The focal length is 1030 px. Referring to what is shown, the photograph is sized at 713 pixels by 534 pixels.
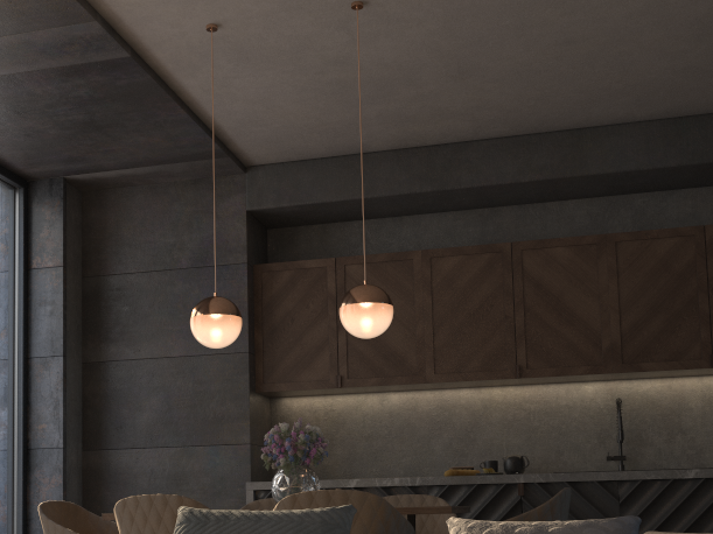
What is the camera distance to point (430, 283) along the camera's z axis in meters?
6.69

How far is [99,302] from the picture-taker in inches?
275

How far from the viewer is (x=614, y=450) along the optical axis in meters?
6.56

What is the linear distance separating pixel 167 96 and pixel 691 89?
114 inches

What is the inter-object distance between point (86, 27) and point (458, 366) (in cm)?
305

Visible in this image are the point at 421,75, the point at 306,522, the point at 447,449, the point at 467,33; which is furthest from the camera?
the point at 447,449

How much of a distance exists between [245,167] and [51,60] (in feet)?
6.51

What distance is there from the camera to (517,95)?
6.03m

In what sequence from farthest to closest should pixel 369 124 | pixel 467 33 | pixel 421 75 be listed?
pixel 369 124
pixel 421 75
pixel 467 33

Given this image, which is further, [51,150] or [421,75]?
[51,150]

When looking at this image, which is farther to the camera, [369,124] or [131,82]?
[369,124]

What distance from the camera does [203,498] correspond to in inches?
257

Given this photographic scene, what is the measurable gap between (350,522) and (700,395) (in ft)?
14.3

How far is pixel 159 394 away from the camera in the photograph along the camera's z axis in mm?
6745

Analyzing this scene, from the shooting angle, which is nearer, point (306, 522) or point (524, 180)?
point (306, 522)

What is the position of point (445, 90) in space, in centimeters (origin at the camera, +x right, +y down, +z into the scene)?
(48, -96, 592)

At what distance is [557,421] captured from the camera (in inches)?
263

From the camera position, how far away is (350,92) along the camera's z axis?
5.88m

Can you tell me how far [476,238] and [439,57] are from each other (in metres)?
1.82

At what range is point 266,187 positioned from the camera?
6912mm

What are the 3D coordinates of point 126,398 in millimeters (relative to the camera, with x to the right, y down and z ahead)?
(-1541, 872, 6785)

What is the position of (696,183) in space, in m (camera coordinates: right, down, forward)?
(2.12, -0.50, 6.76)

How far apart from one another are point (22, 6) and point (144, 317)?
2.68 meters
